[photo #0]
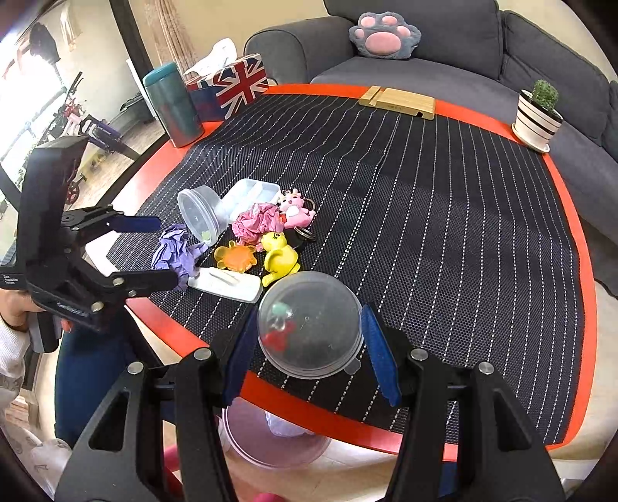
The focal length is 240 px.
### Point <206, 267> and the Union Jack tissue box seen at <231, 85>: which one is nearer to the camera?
point <206, 267>

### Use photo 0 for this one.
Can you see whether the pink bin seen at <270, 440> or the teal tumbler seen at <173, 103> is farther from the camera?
pink bin

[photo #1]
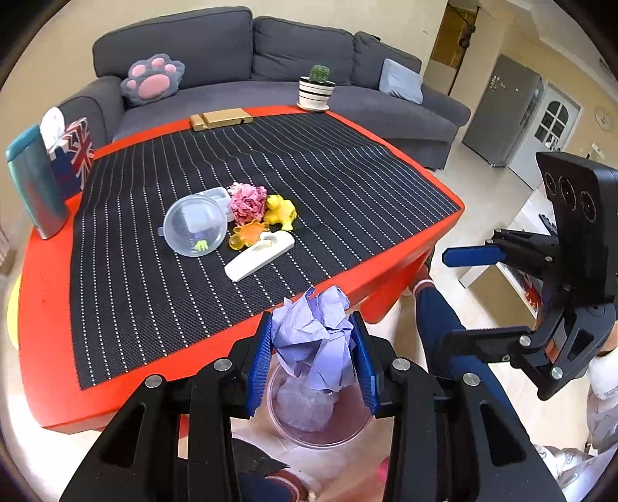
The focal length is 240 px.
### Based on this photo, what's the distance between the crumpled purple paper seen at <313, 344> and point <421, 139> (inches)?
61.4

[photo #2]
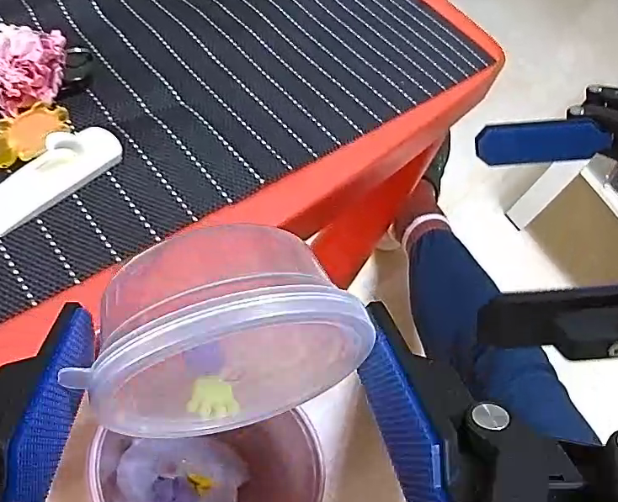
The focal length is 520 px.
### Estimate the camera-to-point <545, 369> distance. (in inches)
18.8

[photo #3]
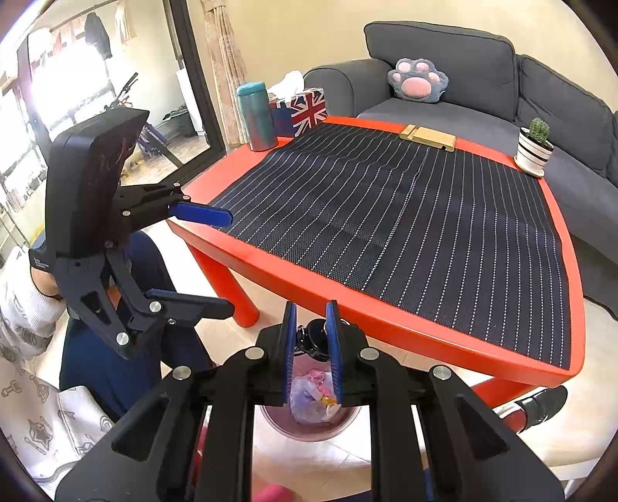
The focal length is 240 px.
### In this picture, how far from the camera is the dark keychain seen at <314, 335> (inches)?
5.0

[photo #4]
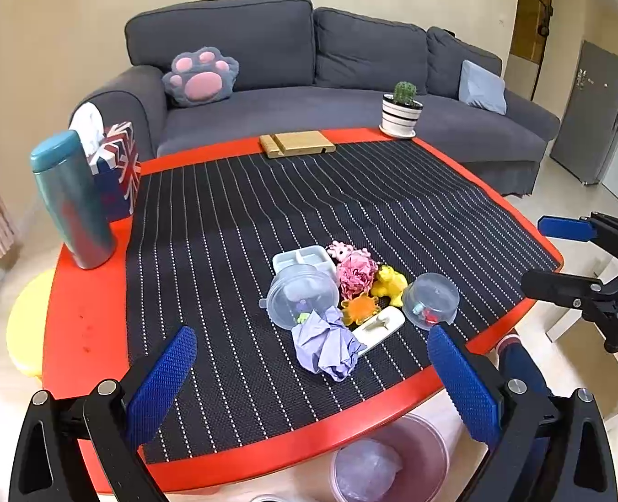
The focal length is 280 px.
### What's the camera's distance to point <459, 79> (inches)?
48.0

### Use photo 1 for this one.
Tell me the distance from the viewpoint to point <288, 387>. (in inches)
21.2

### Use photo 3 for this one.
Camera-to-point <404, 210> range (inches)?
12.2

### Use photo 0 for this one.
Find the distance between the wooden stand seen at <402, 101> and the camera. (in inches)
12.5

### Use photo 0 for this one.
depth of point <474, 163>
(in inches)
9.4

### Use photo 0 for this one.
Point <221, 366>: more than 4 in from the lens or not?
Nope

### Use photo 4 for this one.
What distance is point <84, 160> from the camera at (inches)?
8.6

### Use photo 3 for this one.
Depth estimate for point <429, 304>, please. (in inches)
8.3

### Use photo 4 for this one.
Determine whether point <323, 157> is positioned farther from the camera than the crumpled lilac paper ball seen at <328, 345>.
Yep

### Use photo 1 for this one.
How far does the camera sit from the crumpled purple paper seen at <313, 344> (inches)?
3.8

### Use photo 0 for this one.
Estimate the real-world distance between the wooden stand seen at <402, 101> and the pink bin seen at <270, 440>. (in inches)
28.9

